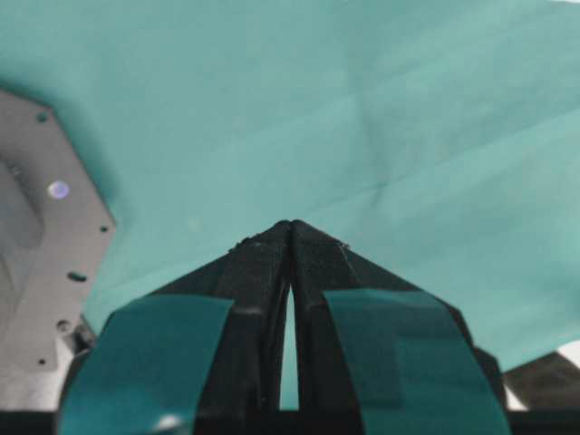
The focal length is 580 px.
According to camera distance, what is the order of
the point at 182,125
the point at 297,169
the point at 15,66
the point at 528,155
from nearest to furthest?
the point at 15,66, the point at 182,125, the point at 297,169, the point at 528,155

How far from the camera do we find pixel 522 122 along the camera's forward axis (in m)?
0.442

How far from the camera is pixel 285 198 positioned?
16.74 inches

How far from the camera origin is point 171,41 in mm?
362

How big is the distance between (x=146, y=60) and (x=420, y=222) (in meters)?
0.241

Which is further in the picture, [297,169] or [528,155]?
[528,155]

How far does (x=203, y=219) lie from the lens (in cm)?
41.7

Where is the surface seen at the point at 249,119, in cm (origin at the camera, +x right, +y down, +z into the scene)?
(-2.1, -6.4, 39.4)

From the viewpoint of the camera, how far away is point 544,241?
1.622 feet

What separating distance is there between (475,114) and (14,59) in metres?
0.318

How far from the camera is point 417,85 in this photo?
0.411 metres

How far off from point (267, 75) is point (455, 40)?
13.6 cm

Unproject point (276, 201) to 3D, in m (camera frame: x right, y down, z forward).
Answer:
(-0.003, -0.009, 0.425)

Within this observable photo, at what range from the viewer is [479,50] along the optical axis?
41.1 cm

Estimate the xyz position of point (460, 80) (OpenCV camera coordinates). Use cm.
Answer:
(13.1, -9.6, 41.7)

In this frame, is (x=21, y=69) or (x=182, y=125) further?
(x=182, y=125)

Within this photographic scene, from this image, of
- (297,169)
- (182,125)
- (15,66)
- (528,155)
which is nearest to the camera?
(15,66)

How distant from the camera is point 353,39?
0.388 metres

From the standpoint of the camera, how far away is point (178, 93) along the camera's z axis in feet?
1.235

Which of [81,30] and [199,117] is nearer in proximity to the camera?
[81,30]

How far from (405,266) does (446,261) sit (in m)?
0.352

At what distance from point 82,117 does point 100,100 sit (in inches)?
0.62

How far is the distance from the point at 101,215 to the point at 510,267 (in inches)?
12.41
